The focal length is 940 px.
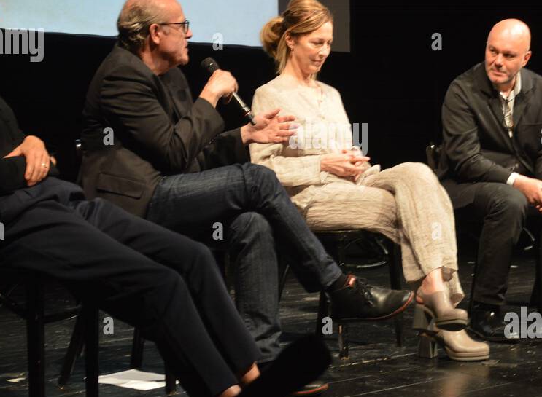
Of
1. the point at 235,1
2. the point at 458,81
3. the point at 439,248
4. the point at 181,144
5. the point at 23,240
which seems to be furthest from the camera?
the point at 235,1

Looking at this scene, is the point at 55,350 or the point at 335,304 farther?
the point at 55,350

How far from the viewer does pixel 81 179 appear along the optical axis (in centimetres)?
228

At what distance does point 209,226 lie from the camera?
2297 mm

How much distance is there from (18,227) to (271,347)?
73 centimetres

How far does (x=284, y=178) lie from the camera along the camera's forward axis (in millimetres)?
2822

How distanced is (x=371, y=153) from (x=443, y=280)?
2.90 m

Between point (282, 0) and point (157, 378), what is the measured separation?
92.9 inches

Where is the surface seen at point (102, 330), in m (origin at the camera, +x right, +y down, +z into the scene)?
(-0.59, 0.46, 3.36)

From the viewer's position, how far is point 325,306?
9.57 feet

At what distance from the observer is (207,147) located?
8.74 ft

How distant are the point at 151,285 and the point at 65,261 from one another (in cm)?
17

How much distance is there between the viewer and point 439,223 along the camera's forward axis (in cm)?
272

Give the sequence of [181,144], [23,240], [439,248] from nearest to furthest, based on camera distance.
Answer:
[23,240] → [181,144] → [439,248]

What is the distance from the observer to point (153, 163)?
229cm

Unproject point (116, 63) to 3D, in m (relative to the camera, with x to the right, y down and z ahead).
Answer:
(-0.37, -0.32, 2.26)

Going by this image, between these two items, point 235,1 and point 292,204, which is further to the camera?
point 235,1

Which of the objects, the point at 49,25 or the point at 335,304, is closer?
the point at 335,304

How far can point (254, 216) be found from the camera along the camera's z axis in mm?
2302

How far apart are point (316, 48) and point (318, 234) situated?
60 cm

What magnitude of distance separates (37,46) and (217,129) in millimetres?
1667

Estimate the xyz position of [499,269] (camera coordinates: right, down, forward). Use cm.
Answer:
(74, 23, 301)

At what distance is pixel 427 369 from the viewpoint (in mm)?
2646
